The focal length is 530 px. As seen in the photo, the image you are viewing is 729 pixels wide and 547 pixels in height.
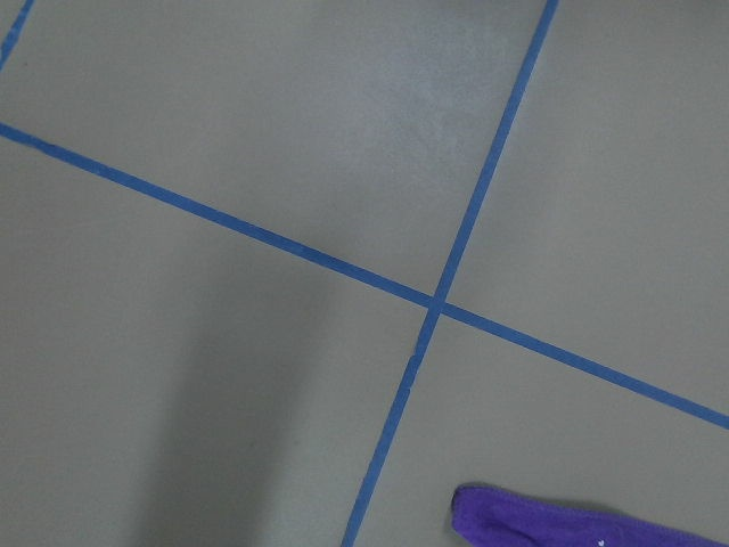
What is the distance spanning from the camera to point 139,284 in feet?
1.331

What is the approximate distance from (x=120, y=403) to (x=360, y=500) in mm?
194

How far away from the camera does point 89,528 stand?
1.252 feet

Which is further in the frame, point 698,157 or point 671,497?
point 698,157

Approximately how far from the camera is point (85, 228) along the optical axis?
0.409 metres

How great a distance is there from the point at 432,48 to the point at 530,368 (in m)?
0.277

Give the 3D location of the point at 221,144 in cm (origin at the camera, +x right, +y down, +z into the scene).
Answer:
(-11.6, -10.3, 42.4)

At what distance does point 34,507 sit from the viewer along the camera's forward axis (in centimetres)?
38.1

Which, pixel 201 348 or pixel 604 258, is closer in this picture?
pixel 201 348

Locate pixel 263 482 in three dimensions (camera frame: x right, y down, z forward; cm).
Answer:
(-7.6, 15.8, 39.4)

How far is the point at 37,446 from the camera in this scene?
0.386 m

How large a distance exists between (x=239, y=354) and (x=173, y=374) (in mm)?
51

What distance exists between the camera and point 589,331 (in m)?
0.424

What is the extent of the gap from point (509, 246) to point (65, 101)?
375 mm

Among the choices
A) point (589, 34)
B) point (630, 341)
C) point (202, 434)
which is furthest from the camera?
point (589, 34)

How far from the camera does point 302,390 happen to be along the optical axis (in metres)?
0.404

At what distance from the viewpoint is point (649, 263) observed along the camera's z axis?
0.435 m

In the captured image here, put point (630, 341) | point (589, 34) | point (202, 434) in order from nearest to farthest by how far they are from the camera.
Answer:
point (202, 434) → point (630, 341) → point (589, 34)

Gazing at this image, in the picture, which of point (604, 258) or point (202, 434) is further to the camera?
point (604, 258)

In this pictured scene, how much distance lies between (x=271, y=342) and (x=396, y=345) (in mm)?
97

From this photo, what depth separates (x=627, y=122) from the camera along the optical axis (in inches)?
17.67

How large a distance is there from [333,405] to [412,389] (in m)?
0.063

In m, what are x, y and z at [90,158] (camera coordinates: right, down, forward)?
(-0.218, -0.089, 0.416)
